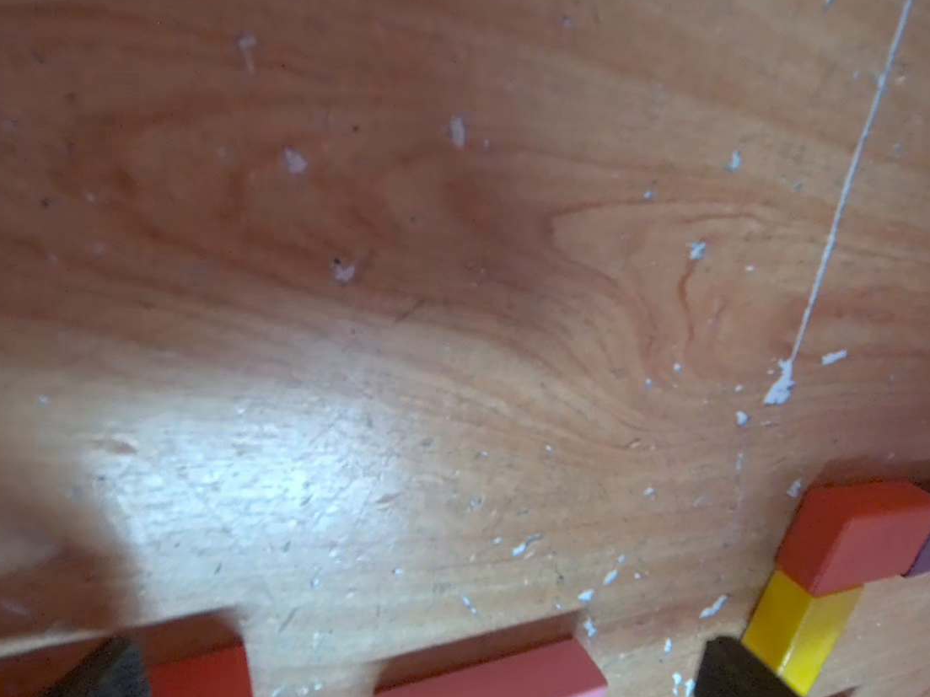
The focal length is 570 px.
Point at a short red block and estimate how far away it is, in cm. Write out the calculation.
Location: (861, 527)
Edges: (855, 485), (864, 584)
Apparent size = sqrt((864 - 855)^2 + (584 - 485)^2) = 99 px
Actual size ≈ 3.3 cm
Depth = focal length * actual size / apparent size = 570 * 3.3 / 99 = 19.0 cm
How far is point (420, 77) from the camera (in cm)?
8.7
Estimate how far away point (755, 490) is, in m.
0.169
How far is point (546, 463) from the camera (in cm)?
12.9
